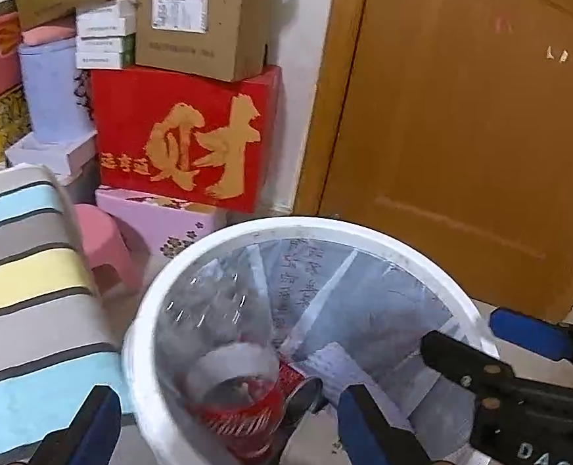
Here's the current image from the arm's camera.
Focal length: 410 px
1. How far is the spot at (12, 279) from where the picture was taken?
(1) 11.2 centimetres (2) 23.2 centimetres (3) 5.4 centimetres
2
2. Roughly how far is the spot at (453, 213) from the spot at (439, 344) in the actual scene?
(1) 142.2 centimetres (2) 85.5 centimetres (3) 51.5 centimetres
2
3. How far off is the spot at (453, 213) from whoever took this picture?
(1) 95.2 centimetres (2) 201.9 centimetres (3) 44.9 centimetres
1
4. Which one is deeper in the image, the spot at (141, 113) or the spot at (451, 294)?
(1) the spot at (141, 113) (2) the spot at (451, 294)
1
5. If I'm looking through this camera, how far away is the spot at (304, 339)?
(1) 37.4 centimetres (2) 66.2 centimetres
1
